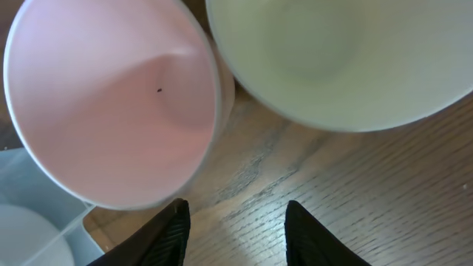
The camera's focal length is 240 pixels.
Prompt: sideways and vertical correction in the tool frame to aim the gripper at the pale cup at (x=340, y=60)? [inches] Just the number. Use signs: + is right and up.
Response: 2.4, 2.0

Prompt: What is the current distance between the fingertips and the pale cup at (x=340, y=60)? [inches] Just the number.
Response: 4.2

